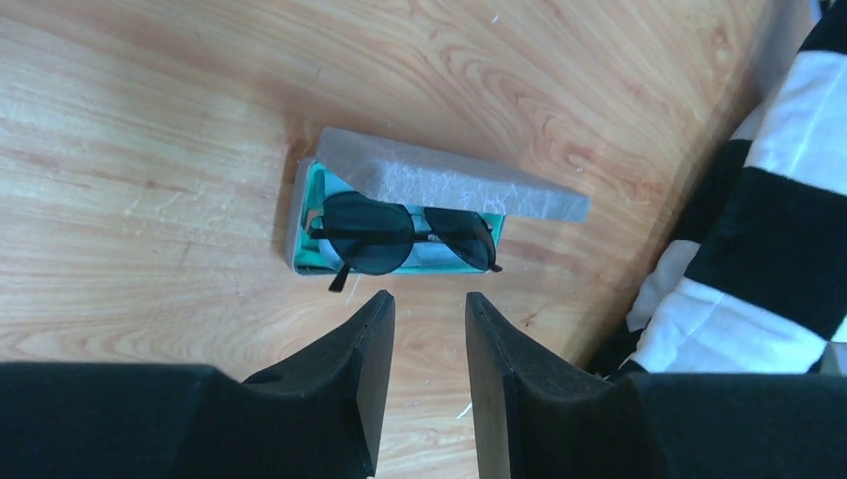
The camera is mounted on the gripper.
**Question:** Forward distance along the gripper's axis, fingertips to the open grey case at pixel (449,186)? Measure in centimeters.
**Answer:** 6.2

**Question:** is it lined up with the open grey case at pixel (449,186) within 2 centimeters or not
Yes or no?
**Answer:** Yes

